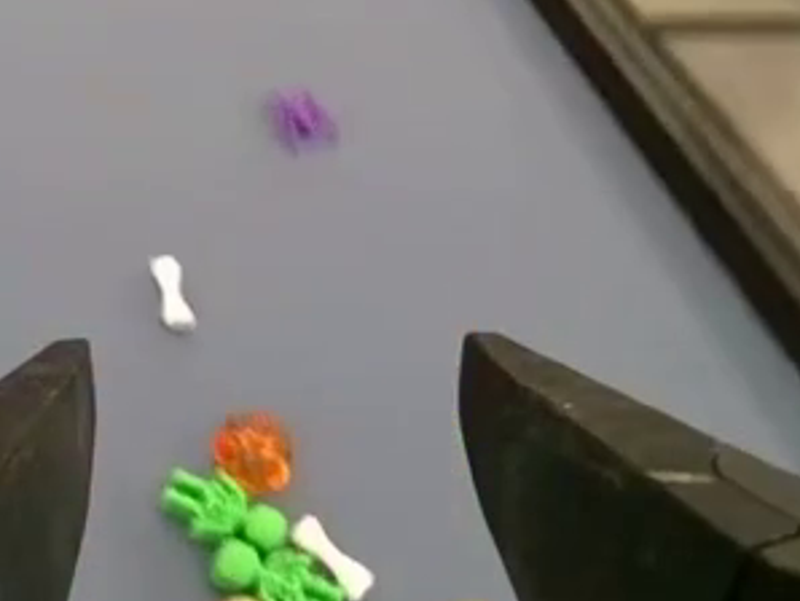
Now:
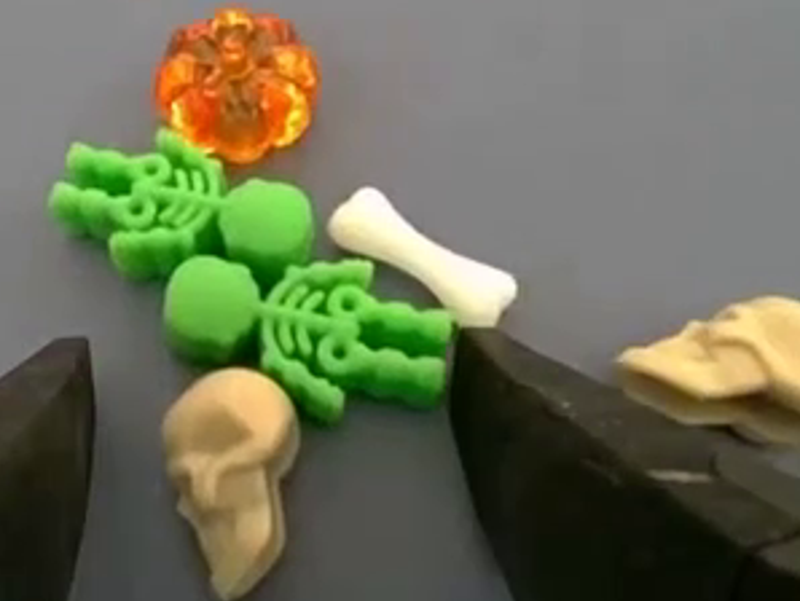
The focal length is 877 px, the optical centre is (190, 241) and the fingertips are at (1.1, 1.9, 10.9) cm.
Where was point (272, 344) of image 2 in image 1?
[263, 589]
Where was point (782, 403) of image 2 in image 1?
out of view
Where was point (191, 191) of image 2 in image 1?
[233, 505]
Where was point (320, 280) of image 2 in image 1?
[288, 561]
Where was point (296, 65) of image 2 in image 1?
[286, 449]
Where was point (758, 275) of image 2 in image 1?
[478, 592]
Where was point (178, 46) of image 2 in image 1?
[229, 425]
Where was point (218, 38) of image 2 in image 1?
[252, 428]
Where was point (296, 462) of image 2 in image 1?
out of view
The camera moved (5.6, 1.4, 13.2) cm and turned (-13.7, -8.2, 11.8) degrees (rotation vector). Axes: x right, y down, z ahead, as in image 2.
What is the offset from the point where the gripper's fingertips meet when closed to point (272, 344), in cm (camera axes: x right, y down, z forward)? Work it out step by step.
Same point in image 1: (263, 589)
Lens distortion: small
Without the rotation = (263, 589) rotated by (13.7, 8.2, -11.8) degrees = (430, 337)
Parallax in x = 430 − 272 = 158 px
Pixels from centre = 430 − 190 = 240 px
Depth = (focal length × move right − pixels from centre × move ahead) ÷ parallax = (877 × 5.6 − 240 × 13.2) ÷ 158 = (4911.2 − 3168) ÷ 158 = 1743.2 ÷ 158 = 11.0 cm
Right of the camera = (x − centre x) × depth ÷ focal length = (272 − 190) × 11.0 ÷ 877 = 1.0 cm
Down from the camera = (y − centre y) × depth ÷ focal length = (344 − 241) × 11.0 ÷ 877 = 1.3 cm
Offset = (right, down, depth) − fingertips = (1.0, 1.3, 11.0) − (1.1, 1.9, 10.9) = (-0.1, -0.6, 0.1) cm
Between the fingers? yes
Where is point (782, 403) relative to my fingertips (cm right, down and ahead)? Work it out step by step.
Same point in image 1: out of view, so can't triangulate
Depth ≈ 9.5 cm
Right of the camera = (x − centre x) × depth ÷ focal length = (782 − 190) × 9.5 ÷ 877 = 6.4 cm
Down from the camera = (y − centre y) × depth ÷ focal length = (403 − 241) × 9.5 ÷ 877 = 1.8 cm
Offset = (right, down, depth) − fingertips = (6.4, 1.8, 9.5) − (1.1, 1.9, 10.9) = (5.3, -0.1, -1.4) cm
Between the fingers? no
